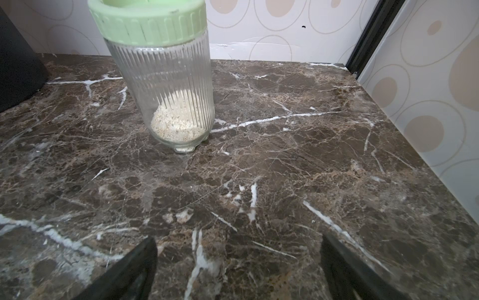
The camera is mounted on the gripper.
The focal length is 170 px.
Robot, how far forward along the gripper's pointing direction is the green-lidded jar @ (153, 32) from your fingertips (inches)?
about 2.4 in

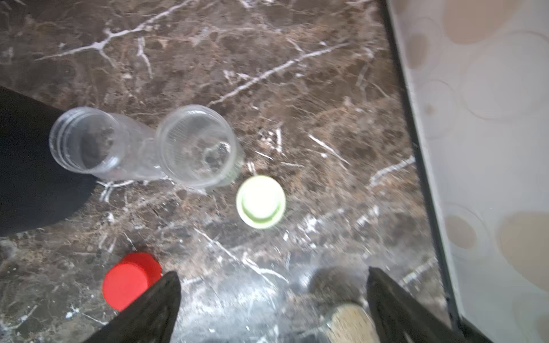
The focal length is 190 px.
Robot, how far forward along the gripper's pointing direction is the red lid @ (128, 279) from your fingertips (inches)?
about 4.6 in

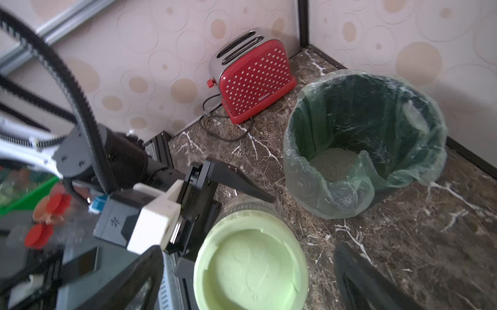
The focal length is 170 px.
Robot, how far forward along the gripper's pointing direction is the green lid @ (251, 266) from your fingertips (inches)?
about 0.5 in

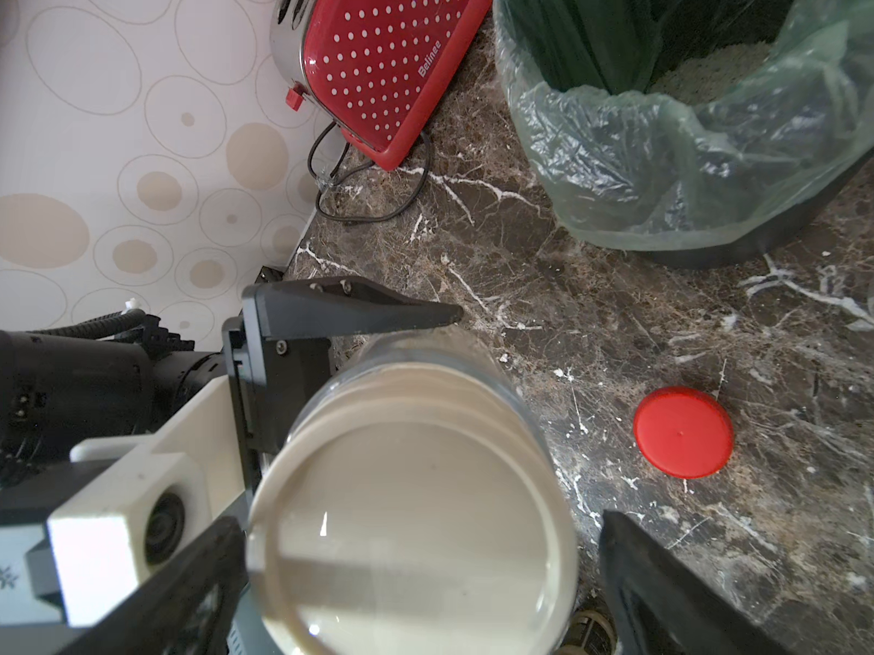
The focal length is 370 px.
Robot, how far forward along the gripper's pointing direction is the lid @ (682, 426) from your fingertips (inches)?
about 6.8 in

